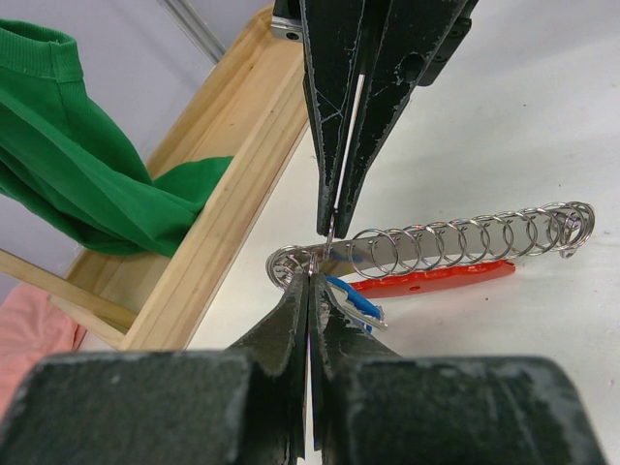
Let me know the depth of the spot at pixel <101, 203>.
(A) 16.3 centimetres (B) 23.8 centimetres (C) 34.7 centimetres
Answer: (C)
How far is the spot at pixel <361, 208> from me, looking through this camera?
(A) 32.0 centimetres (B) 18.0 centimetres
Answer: (A)
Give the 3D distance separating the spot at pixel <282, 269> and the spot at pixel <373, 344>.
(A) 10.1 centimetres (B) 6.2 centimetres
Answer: (A)
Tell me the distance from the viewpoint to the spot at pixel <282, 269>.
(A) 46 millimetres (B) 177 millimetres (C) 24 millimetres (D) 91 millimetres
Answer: (B)
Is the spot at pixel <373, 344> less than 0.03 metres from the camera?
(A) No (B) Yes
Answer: (A)
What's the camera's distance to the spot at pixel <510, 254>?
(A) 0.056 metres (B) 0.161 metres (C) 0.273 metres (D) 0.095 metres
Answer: (B)
